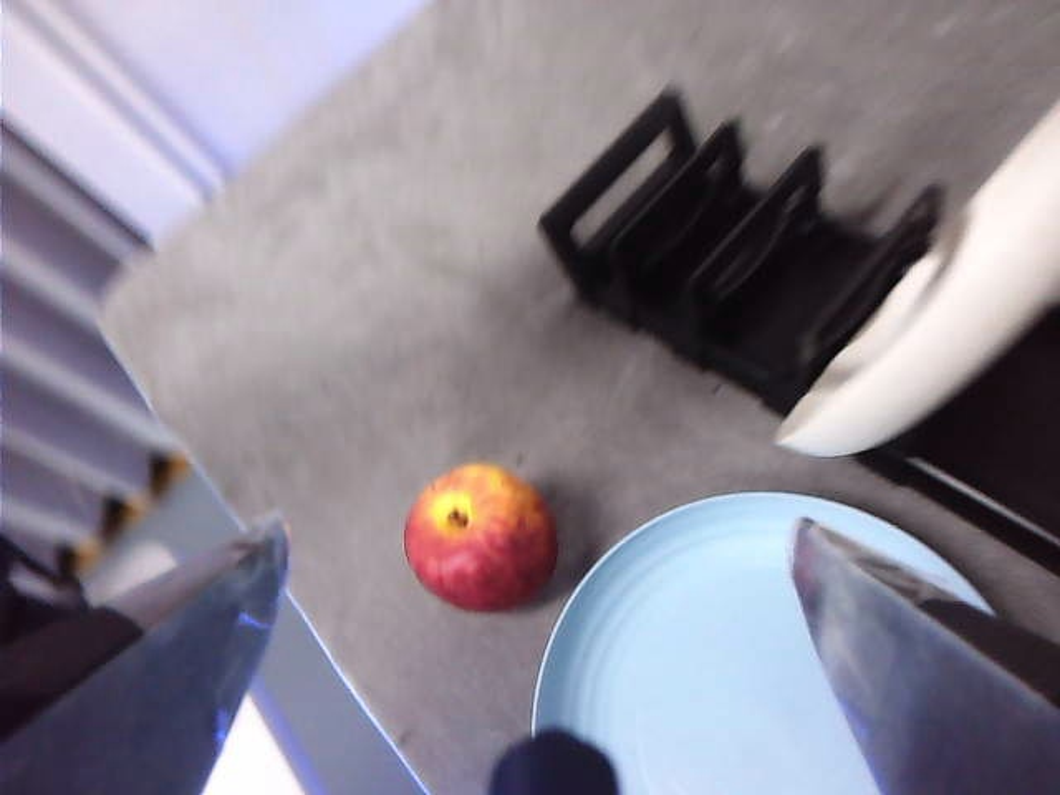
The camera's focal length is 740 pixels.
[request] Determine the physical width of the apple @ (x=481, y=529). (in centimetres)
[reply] About 7.7 centimetres.
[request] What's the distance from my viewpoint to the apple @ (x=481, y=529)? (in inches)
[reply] About 14.2 inches.
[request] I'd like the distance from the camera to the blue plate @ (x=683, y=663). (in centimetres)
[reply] About 34.6 centimetres.
